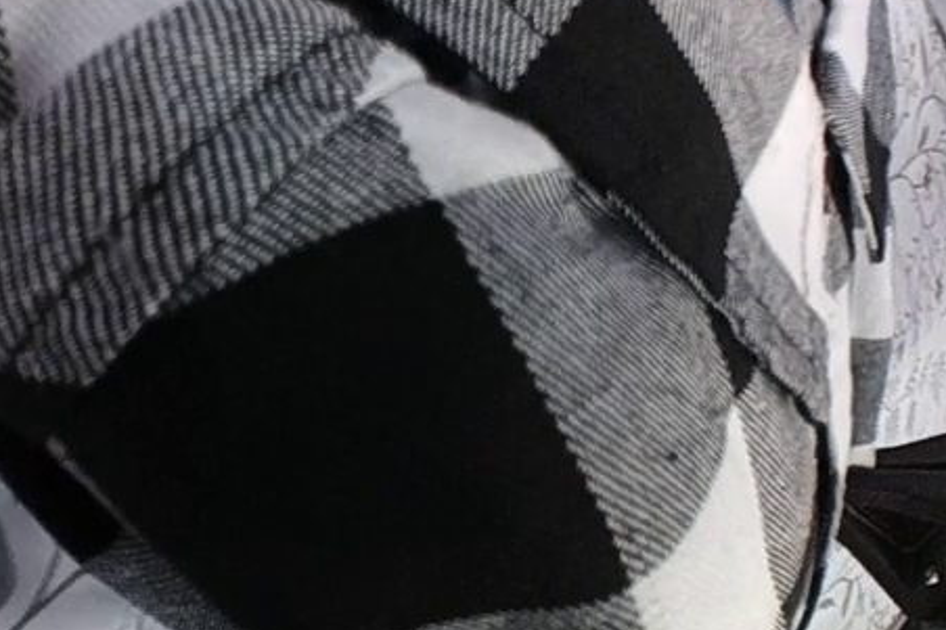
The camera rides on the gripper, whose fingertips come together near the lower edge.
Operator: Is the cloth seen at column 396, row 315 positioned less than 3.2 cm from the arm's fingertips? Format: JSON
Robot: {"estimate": false}
